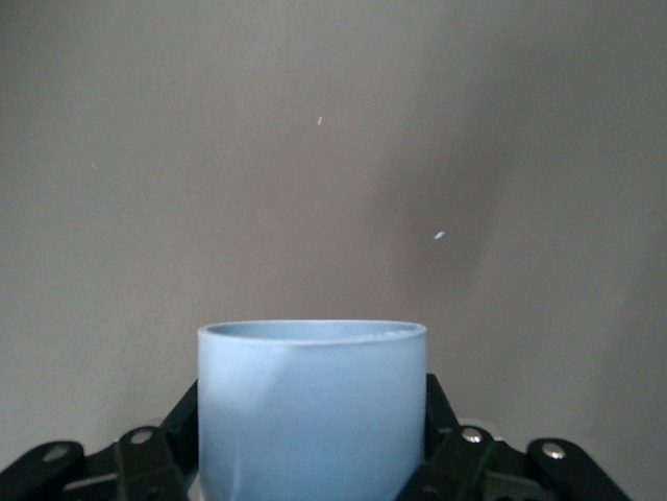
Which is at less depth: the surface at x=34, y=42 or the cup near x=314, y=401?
The cup near x=314, y=401
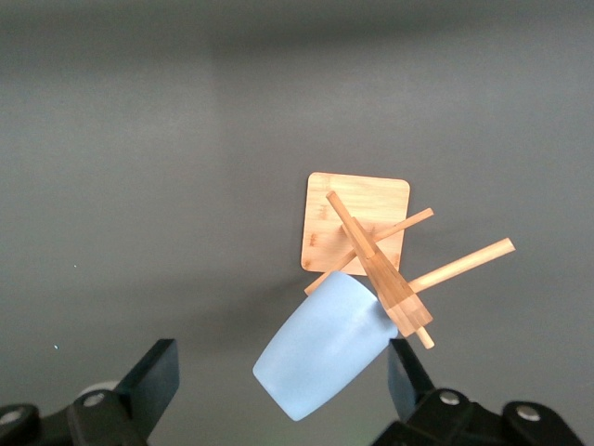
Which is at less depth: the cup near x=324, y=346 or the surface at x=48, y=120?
The cup near x=324, y=346
